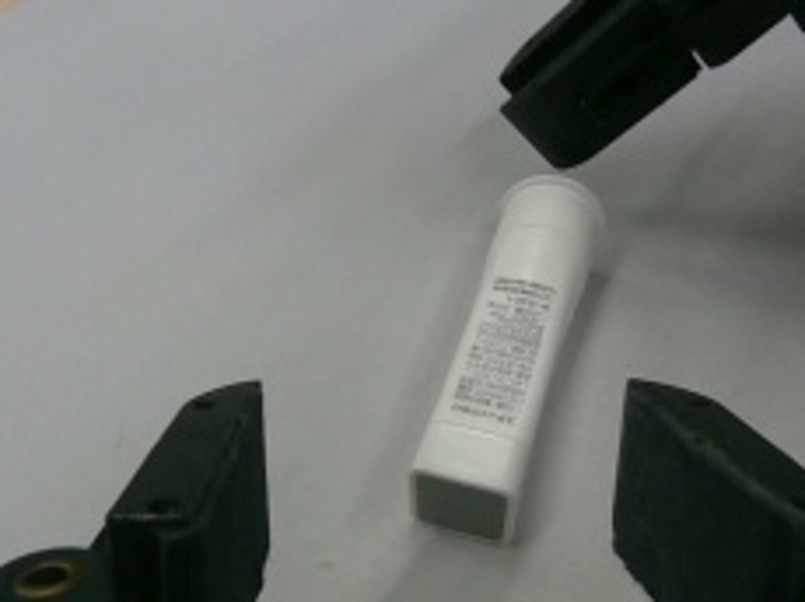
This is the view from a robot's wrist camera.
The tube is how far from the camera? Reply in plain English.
The distance between the lens and the tube is 6.1in.
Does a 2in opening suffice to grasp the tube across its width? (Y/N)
Y.
